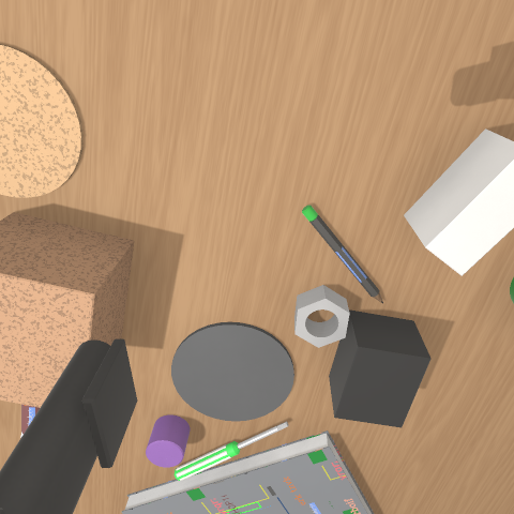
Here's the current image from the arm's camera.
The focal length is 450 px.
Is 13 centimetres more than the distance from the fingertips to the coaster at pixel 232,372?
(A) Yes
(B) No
(B) No
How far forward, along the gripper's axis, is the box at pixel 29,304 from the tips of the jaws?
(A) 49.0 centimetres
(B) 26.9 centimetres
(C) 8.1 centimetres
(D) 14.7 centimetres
(D) 14.7 centimetres
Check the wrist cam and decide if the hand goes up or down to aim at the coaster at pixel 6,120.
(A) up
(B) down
(A) up
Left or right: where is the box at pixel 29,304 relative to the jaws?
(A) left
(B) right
(A) left
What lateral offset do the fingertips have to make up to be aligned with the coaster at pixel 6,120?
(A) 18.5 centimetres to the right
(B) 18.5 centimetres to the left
(B) 18.5 centimetres to the left
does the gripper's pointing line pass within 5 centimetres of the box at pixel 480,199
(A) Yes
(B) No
(B) No
